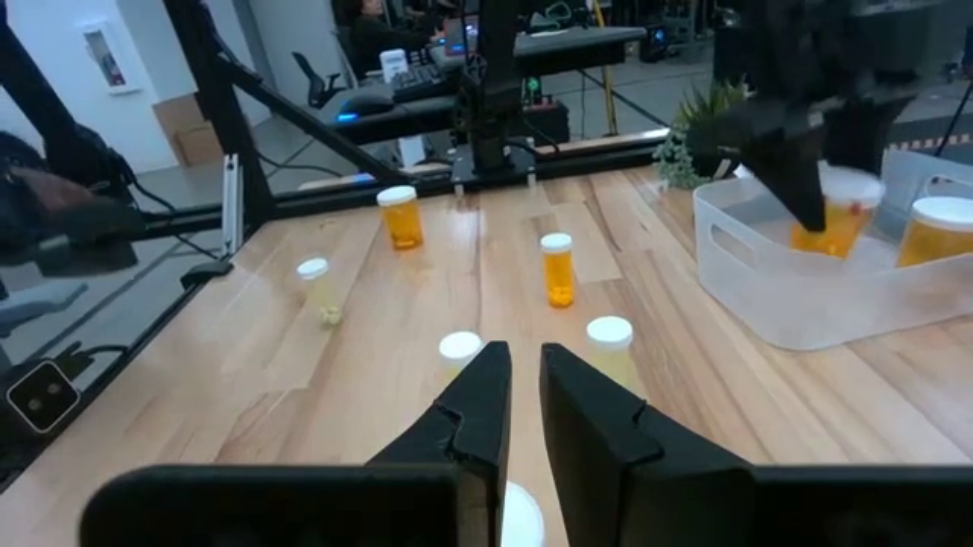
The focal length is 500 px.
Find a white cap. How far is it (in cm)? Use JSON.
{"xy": [610, 328], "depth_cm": 29.2}
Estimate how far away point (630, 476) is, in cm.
6.0
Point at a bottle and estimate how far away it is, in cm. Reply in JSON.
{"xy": [555, 242], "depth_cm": 40.6}
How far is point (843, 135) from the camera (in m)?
0.35
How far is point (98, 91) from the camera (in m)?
3.75
